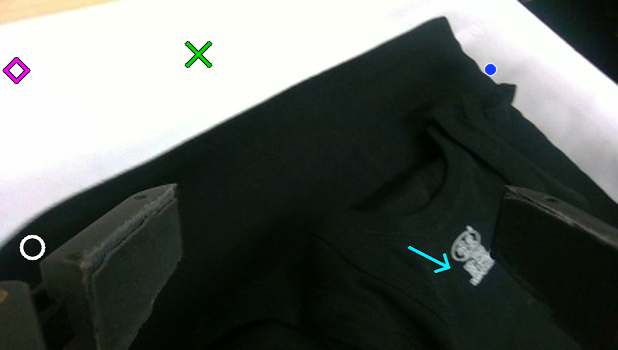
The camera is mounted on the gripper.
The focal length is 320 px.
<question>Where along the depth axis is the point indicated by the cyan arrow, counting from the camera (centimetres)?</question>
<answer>Measured from the camera, the point indicated by the cyan arrow is 18.8cm away.</answer>
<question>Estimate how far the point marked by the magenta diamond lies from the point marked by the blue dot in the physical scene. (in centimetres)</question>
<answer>As the crow flies, the point marked by the blue dot to the point marked by the magenta diamond is 38.0cm.</answer>
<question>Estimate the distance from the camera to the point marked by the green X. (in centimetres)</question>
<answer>Looking through the camera, the point marked by the green X is about 20.6cm away.</answer>
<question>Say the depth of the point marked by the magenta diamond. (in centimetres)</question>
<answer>The point marked by the magenta diamond sits 16.1cm from the camera.</answer>
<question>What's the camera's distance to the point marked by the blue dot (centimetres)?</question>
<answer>The distance from the camera to the point marked by the blue dot is 32.6cm.</answer>
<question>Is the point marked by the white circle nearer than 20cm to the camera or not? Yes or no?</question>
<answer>yes</answer>
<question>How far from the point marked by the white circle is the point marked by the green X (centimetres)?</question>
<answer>The Euclidean distance from the point marked by the green X to the point marked by the white circle measures 14.0cm.</answer>
